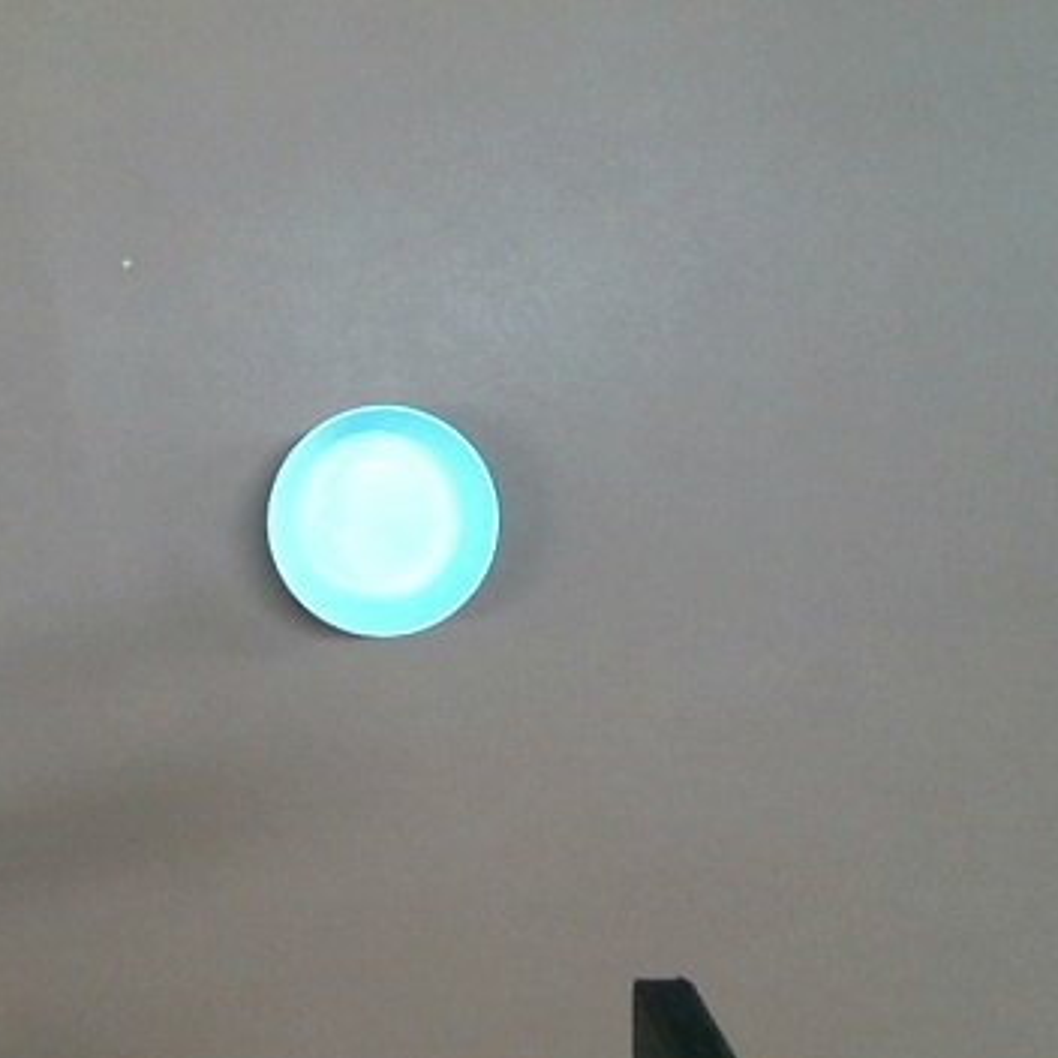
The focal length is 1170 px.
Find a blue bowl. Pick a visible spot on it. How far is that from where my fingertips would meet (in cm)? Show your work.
Where the fingertips would meet: pixel (291, 1002), depth ≈ 16.4 cm
Blue bowl: pixel (383, 512), depth ≈ 63.5 cm
Ahead = object depth - fingertip depth = 63.5 - 16.4 = 47.1 cm
Right of the fingertips ≈ 1.9 cm
Down from the fingertips ≈ -9.6 cm
Straight-line distance = √(ahead² + right² + down²) = √(47.1² + 1.9² + (-9.6)²) = 48.1 cm
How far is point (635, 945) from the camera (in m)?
0.69
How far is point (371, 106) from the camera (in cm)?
61.7
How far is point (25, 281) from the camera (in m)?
0.62
